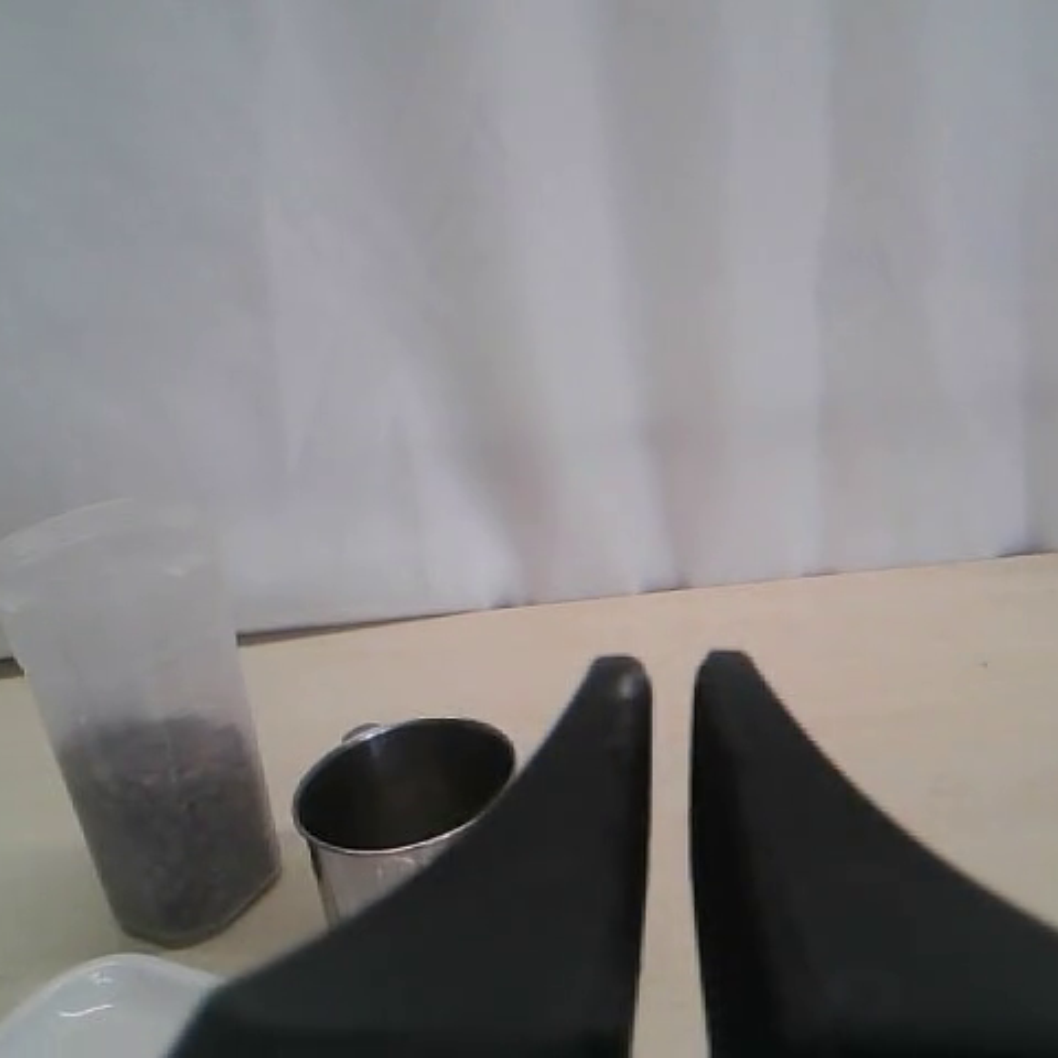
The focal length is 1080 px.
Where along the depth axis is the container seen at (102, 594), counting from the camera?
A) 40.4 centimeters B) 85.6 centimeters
A

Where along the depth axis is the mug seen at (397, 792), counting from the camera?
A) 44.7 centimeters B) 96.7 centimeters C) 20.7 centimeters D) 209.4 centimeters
A

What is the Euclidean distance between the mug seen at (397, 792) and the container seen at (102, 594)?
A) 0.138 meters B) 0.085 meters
A

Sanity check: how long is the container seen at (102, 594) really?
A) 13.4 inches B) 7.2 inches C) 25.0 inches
B

